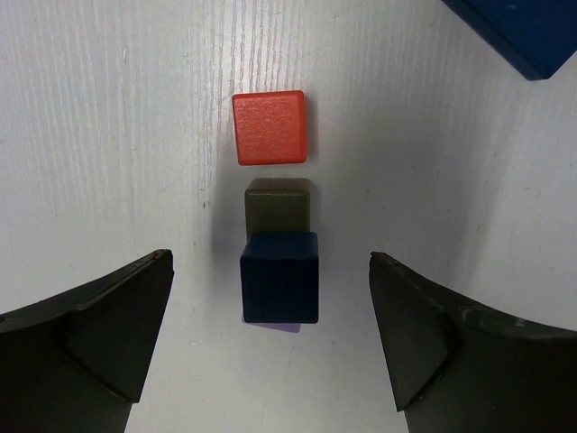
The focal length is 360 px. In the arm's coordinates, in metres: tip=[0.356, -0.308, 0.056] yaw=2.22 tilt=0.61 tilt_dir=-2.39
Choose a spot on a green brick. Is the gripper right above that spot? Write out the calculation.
Green brick: at (277, 203)
Spot straight below the gripper: (269, 259)
Gap right in the picture ≈ 0.002 m
Gap up in the picture ≈ 0.021 m
Picture right, in the arm's axes = (cos(yaw), sin(yaw)) = (cos(2.22), sin(2.22)) = (-0.605, 0.797)
Picture up, in the arm's axes = (-sin(yaw), cos(yaw)) = (-0.797, -0.605)
Move = gap right × picture right + gap up × picture up = 0.002 × (-0.605, 0.797) + 0.021 × (-0.797, -0.605) = (-0.018, -0.011) m
Target = tip + move = (0.356, -0.308) + (-0.018, -0.011) = (0.338, -0.319) m
Distance to move = √((-0.018)² + (-0.011)²) = 0.021 m
Lined up (within 0.02 m)? 0.021 ≥ 0.02, so no
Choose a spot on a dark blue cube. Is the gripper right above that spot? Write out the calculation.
Dark blue cube: at (279, 262)
Spot straight below the gripper: (269, 259)
Gap right in the picture ≈ 0.006 m
Gap up in the picture ≈ 0.006 m
Picture right, in the arm's axes = (cos(yaw), sin(yaw)) = (cos(2.22), sin(2.22)) = (-0.605, 0.797)
Picture up, in the arm's axes = (-sin(yaw), cos(yaw)) = (-0.797, -0.605)
Move = gap right × picture right + gap up × picture up = 0.006 × (-0.605, 0.797) + 0.006 × (-0.797, -0.605) = (-0.008, 0.001) m
Target = tip + move = (0.356, -0.308) + (-0.008, 0.001) = (0.348, -0.307) m
Distance to move = √((-0.008)² + 0.001²) = 0.008 m
Lined up (within 0.02 m)? 0.008 < 0.02, so yes
